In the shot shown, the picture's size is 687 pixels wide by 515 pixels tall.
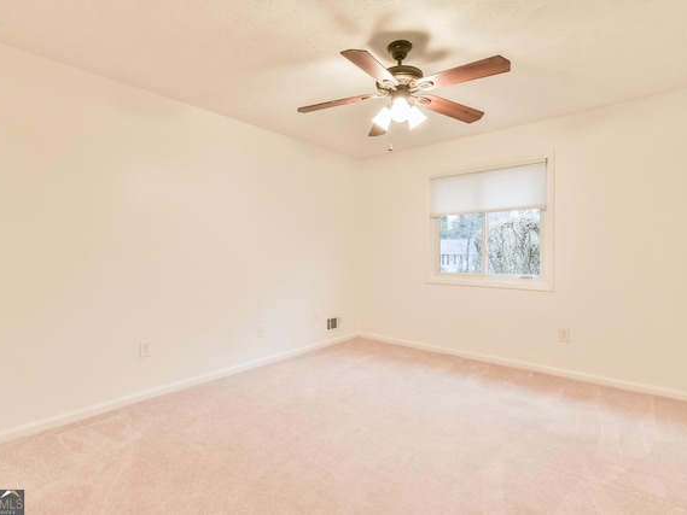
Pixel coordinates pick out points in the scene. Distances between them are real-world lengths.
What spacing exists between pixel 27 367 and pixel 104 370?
0.47 meters

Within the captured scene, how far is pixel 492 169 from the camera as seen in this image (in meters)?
4.05

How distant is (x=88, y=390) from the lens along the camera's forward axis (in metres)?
2.66

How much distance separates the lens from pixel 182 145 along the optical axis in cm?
322

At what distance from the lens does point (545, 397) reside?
122 inches

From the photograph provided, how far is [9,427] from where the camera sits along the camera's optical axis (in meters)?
2.31

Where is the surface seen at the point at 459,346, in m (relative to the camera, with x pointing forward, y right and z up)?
(4.26, 1.29, -0.99)

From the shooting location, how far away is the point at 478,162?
410 cm

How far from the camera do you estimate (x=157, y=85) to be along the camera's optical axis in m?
2.86

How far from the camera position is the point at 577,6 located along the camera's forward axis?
1.98m

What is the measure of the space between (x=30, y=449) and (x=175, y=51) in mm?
2577

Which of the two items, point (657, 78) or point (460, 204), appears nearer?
point (657, 78)

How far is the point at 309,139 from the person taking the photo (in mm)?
4238

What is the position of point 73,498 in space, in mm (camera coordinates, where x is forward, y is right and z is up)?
(1774, -1287, -1148)

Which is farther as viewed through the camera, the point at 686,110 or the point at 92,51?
the point at 686,110

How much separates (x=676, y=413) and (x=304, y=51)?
11.9 feet

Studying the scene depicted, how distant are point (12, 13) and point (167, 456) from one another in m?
2.57

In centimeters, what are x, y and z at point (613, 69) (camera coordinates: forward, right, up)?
(267, 187, 130)

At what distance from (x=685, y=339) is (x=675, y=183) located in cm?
123

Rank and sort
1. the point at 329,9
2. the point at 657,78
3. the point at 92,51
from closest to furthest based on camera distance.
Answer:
the point at 329,9, the point at 92,51, the point at 657,78

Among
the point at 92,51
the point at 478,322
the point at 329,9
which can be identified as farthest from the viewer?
the point at 478,322

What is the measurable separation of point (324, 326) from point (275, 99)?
8.70 feet

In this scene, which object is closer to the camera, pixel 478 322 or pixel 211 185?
pixel 211 185
